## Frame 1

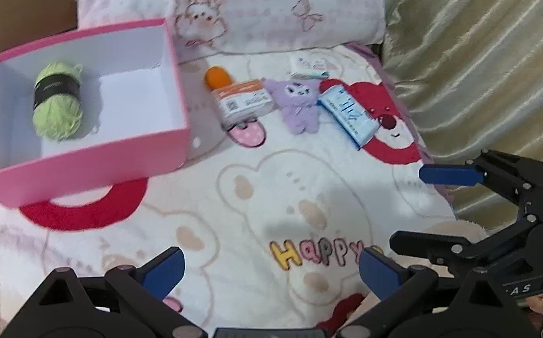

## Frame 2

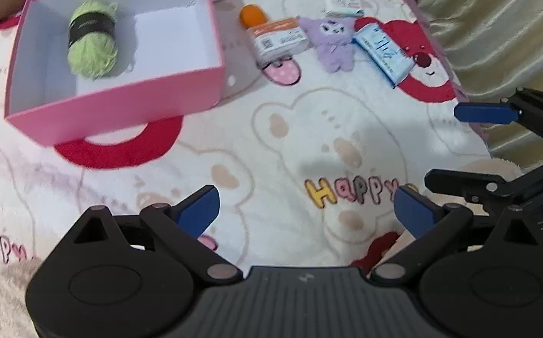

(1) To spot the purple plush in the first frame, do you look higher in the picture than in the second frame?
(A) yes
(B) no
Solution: B
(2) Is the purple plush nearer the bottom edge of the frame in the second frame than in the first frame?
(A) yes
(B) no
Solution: B
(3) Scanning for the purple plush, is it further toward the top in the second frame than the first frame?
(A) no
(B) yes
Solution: B
